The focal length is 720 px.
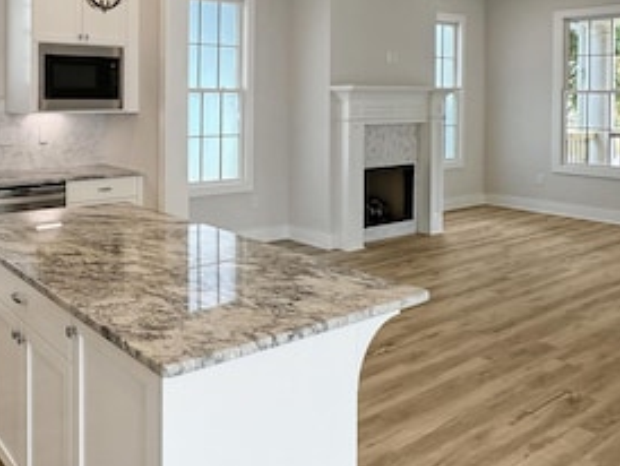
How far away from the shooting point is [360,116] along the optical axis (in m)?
7.16

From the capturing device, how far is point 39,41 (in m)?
4.73

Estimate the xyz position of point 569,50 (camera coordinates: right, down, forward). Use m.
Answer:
(3.04, -2.23, 9.53)

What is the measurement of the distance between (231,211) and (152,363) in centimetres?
565

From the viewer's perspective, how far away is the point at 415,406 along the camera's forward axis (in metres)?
3.59

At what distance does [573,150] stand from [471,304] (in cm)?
494

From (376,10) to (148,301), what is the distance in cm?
625

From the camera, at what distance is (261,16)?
707 cm

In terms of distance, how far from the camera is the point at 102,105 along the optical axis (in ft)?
16.8

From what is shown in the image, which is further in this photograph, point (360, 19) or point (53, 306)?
point (360, 19)

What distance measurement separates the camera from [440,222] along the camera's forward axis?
8.25m

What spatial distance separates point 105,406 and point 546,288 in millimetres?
4833

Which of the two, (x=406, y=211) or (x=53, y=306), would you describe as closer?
(x=53, y=306)

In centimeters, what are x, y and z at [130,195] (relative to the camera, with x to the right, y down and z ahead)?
(-133, -28, 515)

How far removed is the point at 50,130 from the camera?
5292mm

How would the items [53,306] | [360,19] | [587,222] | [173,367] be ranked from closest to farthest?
[173,367] → [53,306] → [360,19] → [587,222]

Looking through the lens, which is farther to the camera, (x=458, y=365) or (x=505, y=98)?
(x=505, y=98)

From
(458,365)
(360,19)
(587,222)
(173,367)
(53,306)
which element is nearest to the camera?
(173,367)

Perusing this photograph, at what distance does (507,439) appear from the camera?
330 cm

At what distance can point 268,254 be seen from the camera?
2.46 metres

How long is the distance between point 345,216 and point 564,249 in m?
2.12

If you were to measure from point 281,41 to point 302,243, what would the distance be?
204 cm

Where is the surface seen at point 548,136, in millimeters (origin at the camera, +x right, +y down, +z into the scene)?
(2871, -1215, 9753)
